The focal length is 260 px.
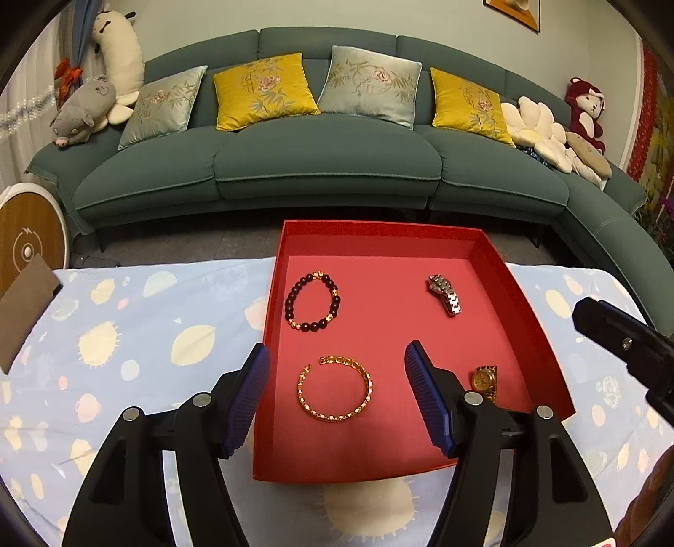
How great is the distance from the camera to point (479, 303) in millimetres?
266

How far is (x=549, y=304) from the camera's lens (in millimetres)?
269

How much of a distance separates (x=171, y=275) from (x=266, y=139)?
621 mm

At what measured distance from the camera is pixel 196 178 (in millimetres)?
659

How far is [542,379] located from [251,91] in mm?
1186

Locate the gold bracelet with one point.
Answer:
[335,389]

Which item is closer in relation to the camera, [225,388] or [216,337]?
[225,388]

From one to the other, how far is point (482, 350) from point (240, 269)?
0.894ft

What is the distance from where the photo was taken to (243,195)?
0.72 metres

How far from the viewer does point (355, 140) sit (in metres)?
0.72

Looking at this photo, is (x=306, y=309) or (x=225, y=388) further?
(x=306, y=309)

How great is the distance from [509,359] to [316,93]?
1171mm

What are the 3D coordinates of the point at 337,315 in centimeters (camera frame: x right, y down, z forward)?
(-0.1, 3.1, 24.7)

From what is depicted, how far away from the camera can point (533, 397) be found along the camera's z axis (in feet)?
0.58

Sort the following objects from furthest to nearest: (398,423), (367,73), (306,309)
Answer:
(367,73) > (306,309) > (398,423)

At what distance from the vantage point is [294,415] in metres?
0.18

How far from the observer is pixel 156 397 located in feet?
0.56

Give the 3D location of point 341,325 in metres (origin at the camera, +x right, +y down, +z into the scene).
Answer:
(0.003, 0.039, 0.241)
